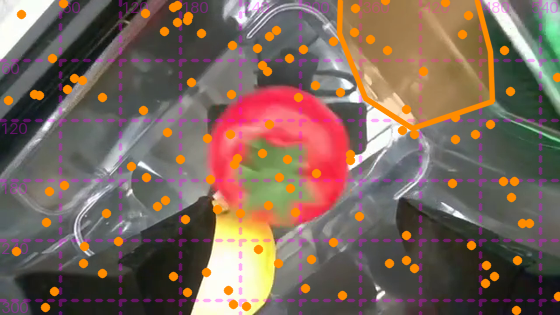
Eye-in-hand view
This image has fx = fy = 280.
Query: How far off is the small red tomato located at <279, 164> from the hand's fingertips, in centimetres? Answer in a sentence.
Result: Right now, the small red tomato located at <279, 164> is 2.2 cm from the gripper tips.
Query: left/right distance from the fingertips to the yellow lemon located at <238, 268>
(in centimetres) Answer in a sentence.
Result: The arm's lateral step to align the jaws with the yellow lemon located at <238, 268> is 3.3 cm to the left.
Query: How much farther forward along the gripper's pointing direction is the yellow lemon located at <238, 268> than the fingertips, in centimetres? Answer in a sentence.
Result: The approach depth from the fingertips to the yellow lemon located at <238, 268> is about 2.1 cm.
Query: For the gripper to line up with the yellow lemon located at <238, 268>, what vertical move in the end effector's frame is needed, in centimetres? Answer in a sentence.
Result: Measured in the wrist cam image, the yellow lemon located at <238, 268>'s vertical distance from the end effector's aim line is 4.6 cm down.
